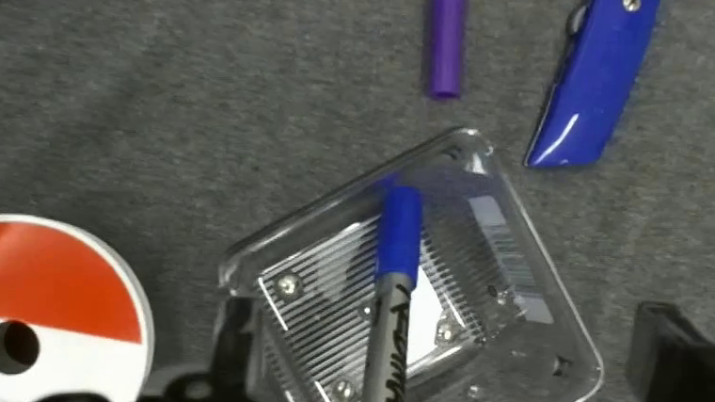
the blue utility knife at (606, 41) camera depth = 30.4 cm
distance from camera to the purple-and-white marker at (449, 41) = 29.6 cm
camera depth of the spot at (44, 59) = 28.0 cm
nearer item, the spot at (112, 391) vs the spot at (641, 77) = The spot at (112, 391)
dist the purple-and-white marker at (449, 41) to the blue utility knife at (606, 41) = 6.8 cm
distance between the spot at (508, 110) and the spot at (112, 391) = 20.0 cm
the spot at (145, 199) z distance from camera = 28.1 cm
